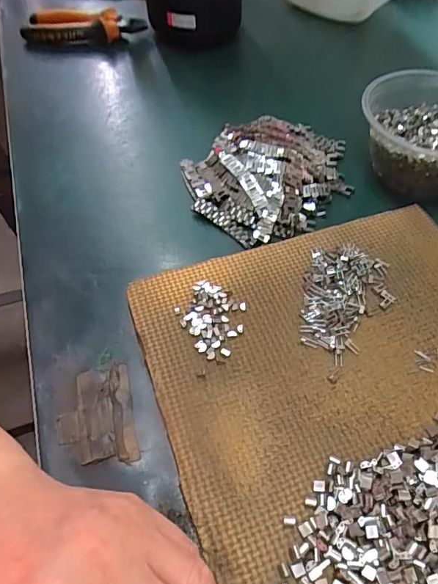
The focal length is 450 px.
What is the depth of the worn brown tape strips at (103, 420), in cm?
28.5
